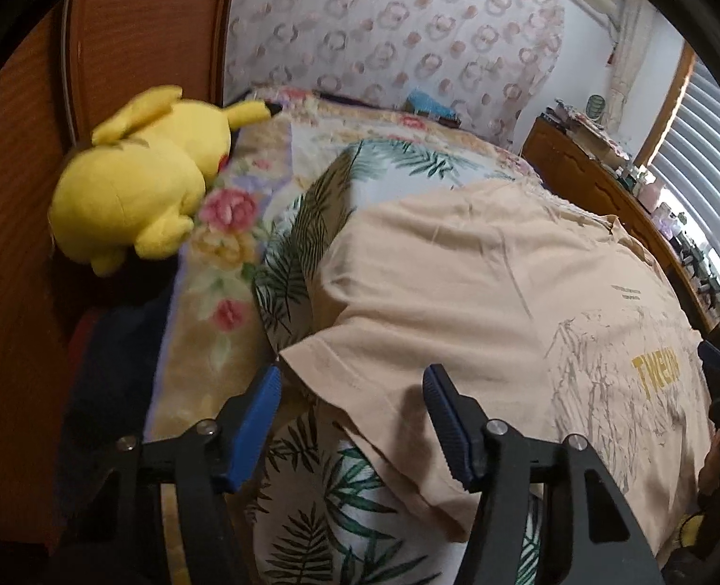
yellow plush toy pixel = (x=138, y=188)
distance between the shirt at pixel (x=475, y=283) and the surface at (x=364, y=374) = 96 mm
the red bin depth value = no red bin visible
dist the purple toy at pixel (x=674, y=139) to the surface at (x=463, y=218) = can't see any purple toy
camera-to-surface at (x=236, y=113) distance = 476 mm
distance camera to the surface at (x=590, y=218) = 331 mm
